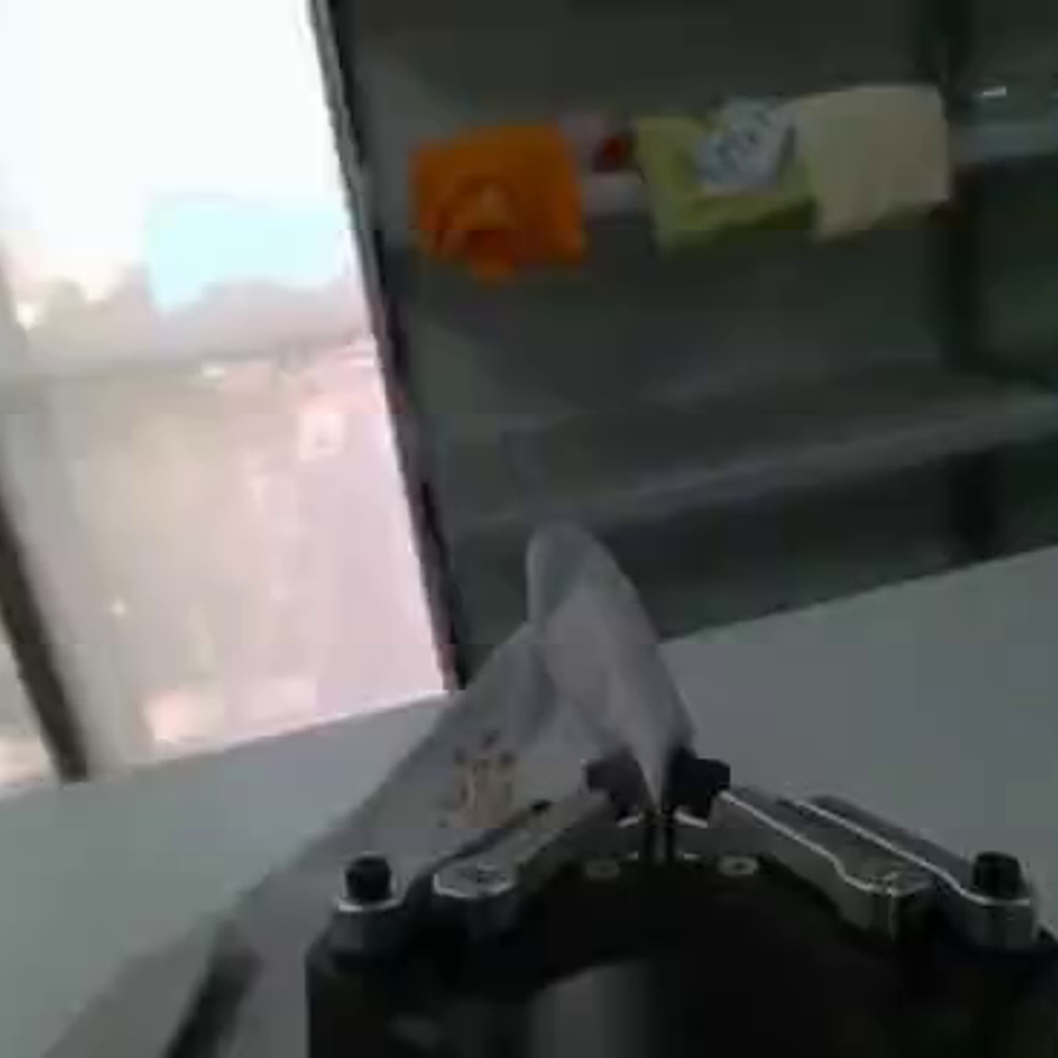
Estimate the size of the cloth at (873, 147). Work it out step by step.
Actual size ≈ 15.1 cm
Endpoints: (862, 88), (888, 218)
Size in the image = sqrt((888 - 862)^2 + (218 - 88)^2) = 133 px
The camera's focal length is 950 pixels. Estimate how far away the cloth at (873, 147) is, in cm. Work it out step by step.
Distance from the camera = focal length * actual size / size in the image = 950 * 15.1 / 133 = 107.9 cm
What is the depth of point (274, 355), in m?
1.56
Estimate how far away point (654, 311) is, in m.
1.48
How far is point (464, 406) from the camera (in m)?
1.45
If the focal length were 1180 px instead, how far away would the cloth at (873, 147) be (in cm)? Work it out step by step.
Distance from the camera = focal length * actual size / size in the image = 1180 * 15.1 / 133 = 134.0 cm
